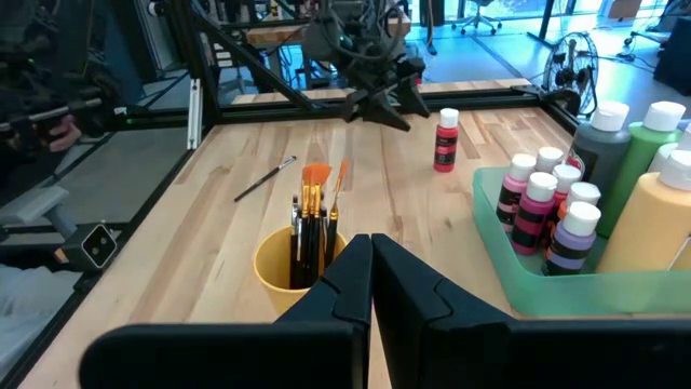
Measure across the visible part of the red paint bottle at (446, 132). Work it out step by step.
Real size: about 10.2 cm
Opposite edges: (443, 171), (449, 108)
Size in the image = sqrt((449 - 443)^2 + (171 - 108)^2) = 63 px
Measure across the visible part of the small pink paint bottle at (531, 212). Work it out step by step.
Real size: about 3.0 cm
Opposite edges: (519, 208), (546, 217)
Size in the image = sqrt((546 - 519)^2 + (217 - 208)^2) = 28 px
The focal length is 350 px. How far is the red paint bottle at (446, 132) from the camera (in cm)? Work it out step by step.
Distance = focal length * real size / size in the image = 350 * 10.2 / 63 = 56.7 cm
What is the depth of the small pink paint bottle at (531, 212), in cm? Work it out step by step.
Distance = focal length * real size / size in the image = 350 * 3.0 / 28 = 37.5 cm
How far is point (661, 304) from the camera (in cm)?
32.5
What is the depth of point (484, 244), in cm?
43.3
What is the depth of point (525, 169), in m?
0.39
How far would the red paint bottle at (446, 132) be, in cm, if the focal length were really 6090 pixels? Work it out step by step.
Distance = focal length * real size / size in the image = 6090 * 10.2 / 63 = 986.0 cm
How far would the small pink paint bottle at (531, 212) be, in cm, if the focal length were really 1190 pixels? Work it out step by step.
Distance = focal length * real size / size in the image = 1190 * 3.0 / 28 = 127.5 cm
